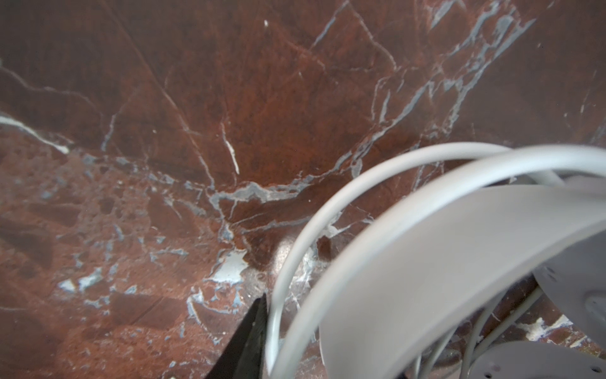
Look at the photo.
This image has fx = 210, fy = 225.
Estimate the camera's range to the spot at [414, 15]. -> approximately 3.4 in
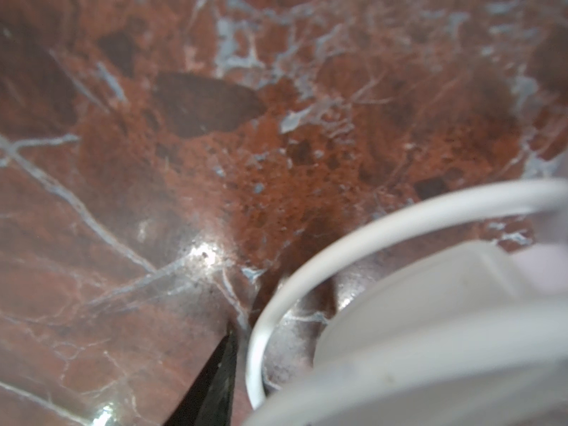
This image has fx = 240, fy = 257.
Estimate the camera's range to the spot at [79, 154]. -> approximately 2.7 in
